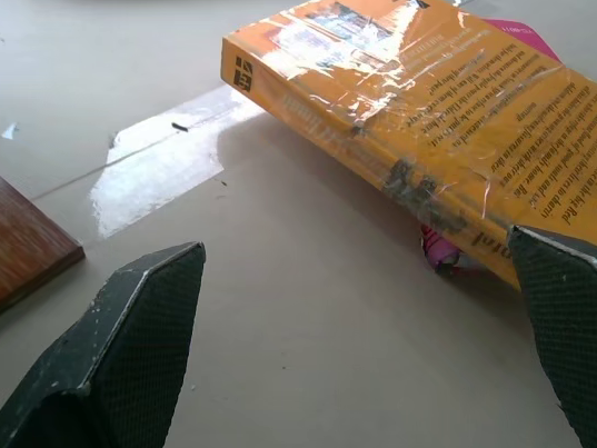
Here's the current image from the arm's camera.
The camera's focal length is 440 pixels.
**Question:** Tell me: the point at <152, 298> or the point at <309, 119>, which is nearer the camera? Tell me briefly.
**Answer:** The point at <152, 298> sits closer.

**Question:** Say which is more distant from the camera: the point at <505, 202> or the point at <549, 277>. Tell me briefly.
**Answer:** The point at <505, 202>.

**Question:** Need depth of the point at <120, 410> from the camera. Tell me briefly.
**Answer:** It's about 6.3 cm away.

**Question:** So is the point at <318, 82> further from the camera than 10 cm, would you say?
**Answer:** yes

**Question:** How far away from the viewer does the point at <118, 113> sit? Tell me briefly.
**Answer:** Around 23.3 cm.

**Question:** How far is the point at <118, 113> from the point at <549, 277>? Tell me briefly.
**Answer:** I'd say 21.9 cm.

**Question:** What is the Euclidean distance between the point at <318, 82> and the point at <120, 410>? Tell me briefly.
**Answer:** I'd say 17.3 cm.

